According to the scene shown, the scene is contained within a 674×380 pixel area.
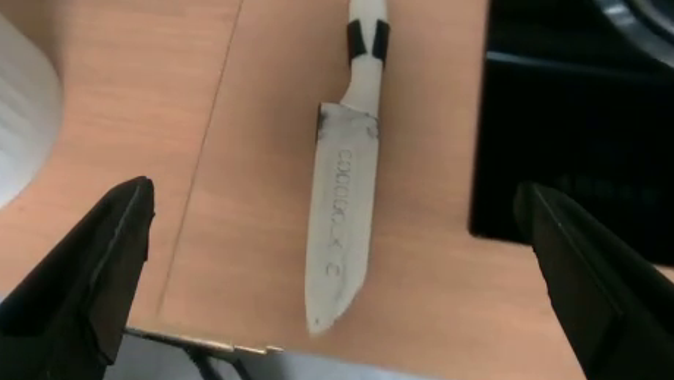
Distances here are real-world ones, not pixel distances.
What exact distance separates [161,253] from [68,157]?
0.106 metres

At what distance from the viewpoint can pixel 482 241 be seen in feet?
1.089

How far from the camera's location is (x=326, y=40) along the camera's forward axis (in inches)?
14.91

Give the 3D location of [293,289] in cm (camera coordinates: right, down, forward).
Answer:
(-2.9, 6.7, 31.7)

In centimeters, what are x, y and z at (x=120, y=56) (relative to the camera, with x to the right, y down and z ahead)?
(-17.1, -10.6, 37.0)

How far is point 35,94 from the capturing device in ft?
1.047

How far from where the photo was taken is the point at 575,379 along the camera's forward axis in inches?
12.18

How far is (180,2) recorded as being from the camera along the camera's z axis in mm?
388

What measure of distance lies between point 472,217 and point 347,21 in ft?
0.571

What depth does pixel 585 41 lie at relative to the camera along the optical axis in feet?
1.244

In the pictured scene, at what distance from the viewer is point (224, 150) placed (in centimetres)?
34.7

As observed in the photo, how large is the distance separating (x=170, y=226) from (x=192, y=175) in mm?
40

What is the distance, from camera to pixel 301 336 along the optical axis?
0.308 meters

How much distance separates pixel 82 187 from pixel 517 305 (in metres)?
0.313

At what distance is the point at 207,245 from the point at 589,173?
0.891ft

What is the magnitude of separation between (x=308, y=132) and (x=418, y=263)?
0.399ft

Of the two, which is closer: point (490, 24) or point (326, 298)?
point (326, 298)

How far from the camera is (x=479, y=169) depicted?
34.6 centimetres

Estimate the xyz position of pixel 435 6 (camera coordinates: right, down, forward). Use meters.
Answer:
(0.078, -0.145, 0.390)
